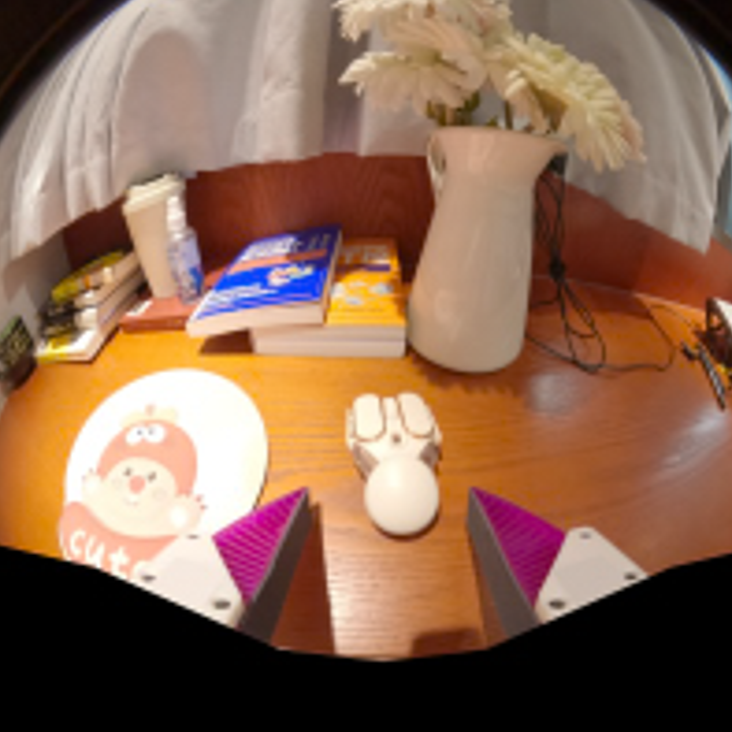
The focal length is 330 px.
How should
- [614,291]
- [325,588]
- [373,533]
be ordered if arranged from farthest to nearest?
[614,291]
[373,533]
[325,588]

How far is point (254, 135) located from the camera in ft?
1.049

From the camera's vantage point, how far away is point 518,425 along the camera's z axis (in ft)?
0.824

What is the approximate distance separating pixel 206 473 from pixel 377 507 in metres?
0.132

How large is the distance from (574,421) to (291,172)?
450mm

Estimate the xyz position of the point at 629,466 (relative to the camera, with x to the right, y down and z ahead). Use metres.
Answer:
(0.233, 0.090, 0.206)

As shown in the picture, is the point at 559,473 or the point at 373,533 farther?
the point at 559,473

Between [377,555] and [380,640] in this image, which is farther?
[377,555]

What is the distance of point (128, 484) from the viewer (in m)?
0.197

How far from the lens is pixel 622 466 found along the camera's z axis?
20.8 cm

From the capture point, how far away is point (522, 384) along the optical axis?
287mm

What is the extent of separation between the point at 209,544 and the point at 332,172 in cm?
43.4

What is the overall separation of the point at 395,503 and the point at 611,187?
1.350 feet

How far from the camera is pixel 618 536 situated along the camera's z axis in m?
0.161

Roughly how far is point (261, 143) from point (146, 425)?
28.3 cm

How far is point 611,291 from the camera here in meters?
0.455

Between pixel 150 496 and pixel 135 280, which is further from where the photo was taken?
pixel 135 280

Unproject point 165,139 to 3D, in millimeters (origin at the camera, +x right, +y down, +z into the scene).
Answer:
(-251, -275, 257)

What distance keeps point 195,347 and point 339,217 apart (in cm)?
26.2

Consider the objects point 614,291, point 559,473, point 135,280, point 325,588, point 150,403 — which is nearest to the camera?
point 325,588

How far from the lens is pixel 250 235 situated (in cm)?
44.0

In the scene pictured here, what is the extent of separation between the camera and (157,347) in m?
0.337

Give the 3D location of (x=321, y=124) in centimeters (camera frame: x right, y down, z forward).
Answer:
(-4.7, -23.4, 24.8)
